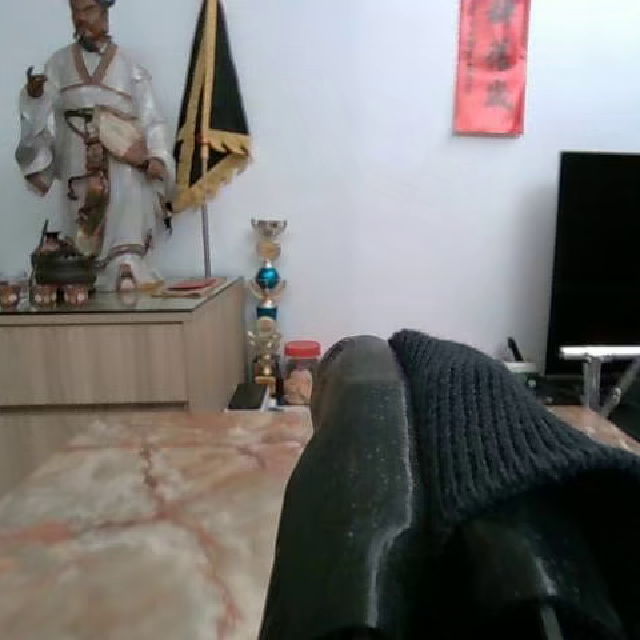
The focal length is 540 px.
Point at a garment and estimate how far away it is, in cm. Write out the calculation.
Location: (86, 79)
Edge pixels: (61, 49), (135, 278)
Size in the image = √((135 - 61)² + (278 - 49)²) = 241 px
Actual size ≈ 55.1 cm
Distance = focal length × actual size / size in the image = 540 × 55.1 / 241 = 123.5 cm
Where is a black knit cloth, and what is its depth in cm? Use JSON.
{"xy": [491, 446], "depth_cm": 6.5}
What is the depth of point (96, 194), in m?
1.216
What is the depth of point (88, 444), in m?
0.763
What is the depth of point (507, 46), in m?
1.383
